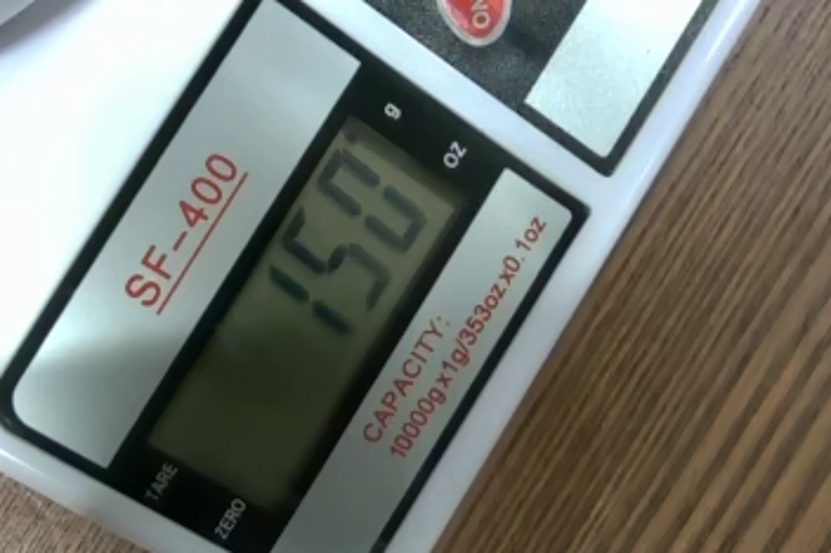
Is the width of the display over 7.9 mm? Return a boolean. true
In the image, is the scale located at (197, 244) down or up with respect to the display? up
Should the display be slid right or left to be centred horizontally, assuming the camera doesn't move? right
Should the scale located at (197, 244) be slid right or left to be centred horizontally, assuming the camera doesn't move? right
